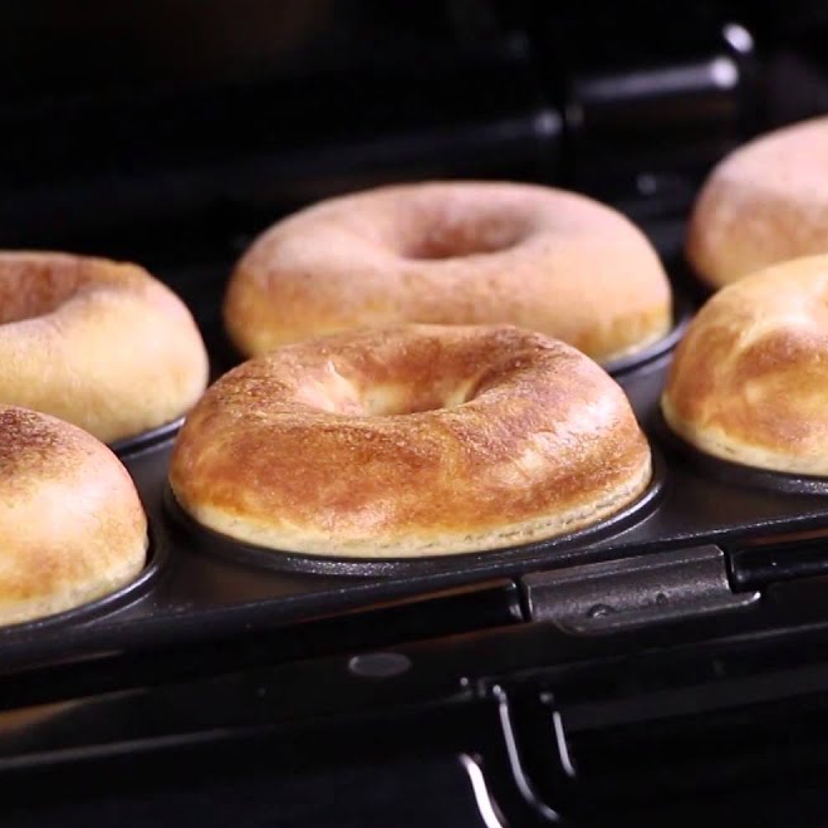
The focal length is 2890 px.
How far is the appliance latch from me, looking through this camera in centimetres? 44.6 centimetres
Figure out the length of the appliance latch. Give it in centimetres. 3.6 centimetres
Say the depth of the baked donut at (x=408, y=442). Give it in centimetres. 46.0 centimetres
The baked donut at (x=408, y=442) — real length in centimetres? 7.6 centimetres
